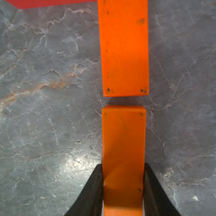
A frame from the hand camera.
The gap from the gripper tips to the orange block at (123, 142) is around 0.034 m.
